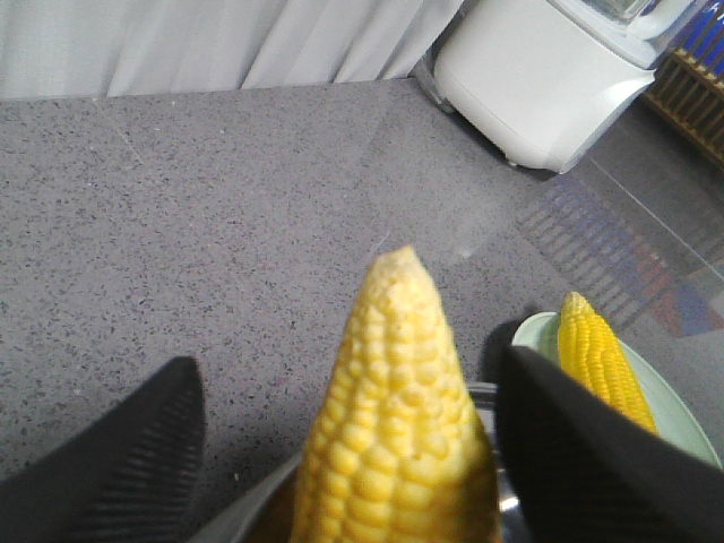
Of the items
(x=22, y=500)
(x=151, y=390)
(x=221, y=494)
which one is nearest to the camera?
(x=22, y=500)

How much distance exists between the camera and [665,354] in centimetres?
54.3

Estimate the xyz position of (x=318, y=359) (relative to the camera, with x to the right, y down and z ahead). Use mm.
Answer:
(-18, 67, 325)

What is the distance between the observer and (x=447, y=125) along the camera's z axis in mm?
645

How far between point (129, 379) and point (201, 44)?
0.892 feet

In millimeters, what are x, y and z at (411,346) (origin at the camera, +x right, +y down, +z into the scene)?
(10, 17, 94)

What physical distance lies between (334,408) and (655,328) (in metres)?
0.568

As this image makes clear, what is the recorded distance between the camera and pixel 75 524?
61 millimetres

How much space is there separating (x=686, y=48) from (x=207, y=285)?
3.355ft

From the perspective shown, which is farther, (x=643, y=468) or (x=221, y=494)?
(x=221, y=494)

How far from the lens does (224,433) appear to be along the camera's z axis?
27.0 cm

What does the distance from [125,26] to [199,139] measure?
0.278ft

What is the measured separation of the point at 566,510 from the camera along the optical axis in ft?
0.262

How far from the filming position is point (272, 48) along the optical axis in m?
0.465

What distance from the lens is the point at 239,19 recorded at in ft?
1.433

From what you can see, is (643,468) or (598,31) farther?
(598,31)

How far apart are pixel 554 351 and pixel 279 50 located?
326 millimetres

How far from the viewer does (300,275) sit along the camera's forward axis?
363 mm

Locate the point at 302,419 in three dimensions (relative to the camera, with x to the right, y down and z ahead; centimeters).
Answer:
(-2.5, 9.2, 29.4)

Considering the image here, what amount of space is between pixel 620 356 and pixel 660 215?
51.0cm

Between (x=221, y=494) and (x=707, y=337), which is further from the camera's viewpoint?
(x=707, y=337)

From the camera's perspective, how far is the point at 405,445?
90 mm

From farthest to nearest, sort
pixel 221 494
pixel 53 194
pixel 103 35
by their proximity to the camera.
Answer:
pixel 103 35
pixel 53 194
pixel 221 494
